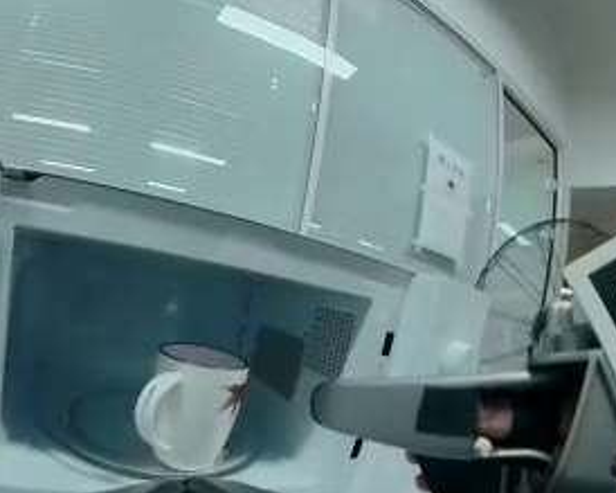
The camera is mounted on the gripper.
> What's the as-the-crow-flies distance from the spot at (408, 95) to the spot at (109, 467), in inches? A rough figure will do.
About 61 inches apart.
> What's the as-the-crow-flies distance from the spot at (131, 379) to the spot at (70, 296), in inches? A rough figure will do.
About 6 inches apart.
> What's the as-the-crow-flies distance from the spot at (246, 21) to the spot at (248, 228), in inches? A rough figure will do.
About 42 inches apart.
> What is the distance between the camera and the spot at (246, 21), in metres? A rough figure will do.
Roughly 1.03 metres.
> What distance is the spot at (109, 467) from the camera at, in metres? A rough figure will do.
The camera is 0.19 metres from the spot at (109, 467).
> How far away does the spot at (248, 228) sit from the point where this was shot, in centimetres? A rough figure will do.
About 23 centimetres.
